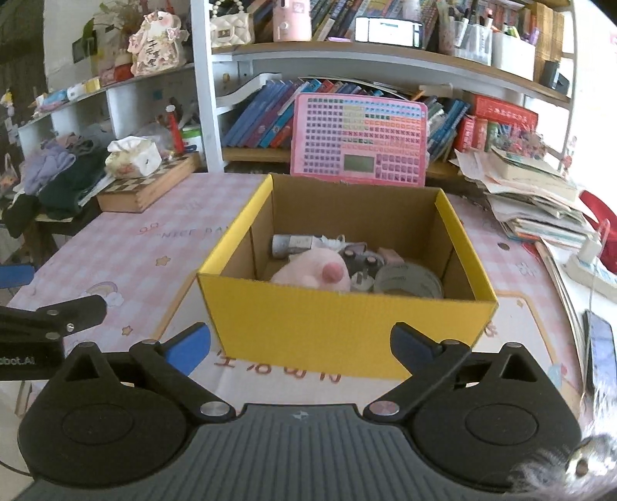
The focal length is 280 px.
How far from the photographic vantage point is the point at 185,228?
1.633ft

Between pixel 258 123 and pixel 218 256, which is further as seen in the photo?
pixel 258 123

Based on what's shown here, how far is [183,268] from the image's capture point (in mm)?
405

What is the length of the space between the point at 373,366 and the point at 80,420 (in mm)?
243

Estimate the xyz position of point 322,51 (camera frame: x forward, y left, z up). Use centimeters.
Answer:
(58.5, -6.0, 51.3)

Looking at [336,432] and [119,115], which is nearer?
[336,432]

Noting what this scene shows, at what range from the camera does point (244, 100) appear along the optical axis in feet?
2.235

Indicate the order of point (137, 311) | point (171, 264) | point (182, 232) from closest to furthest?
point (137, 311)
point (171, 264)
point (182, 232)

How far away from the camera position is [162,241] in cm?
46.6

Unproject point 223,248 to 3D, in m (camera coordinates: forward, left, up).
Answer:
(0.250, 0.066, 0.007)

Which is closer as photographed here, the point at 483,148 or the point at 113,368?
the point at 113,368

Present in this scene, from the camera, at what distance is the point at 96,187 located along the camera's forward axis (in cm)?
59.2

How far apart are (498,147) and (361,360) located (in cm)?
67.9

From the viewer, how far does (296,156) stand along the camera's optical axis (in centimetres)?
64.4

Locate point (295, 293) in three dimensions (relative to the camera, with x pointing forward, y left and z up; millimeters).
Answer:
(202, 1, -26)

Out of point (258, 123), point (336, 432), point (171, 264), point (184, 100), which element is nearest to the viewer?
point (336, 432)

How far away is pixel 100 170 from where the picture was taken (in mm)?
614

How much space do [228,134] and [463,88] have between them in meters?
0.709

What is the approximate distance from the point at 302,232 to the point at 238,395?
0.249m

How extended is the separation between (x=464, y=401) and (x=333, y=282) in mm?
227

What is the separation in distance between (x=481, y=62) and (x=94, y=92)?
1142 mm

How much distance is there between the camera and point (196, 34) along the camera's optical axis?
496mm

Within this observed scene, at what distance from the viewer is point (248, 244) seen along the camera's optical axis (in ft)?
1.033
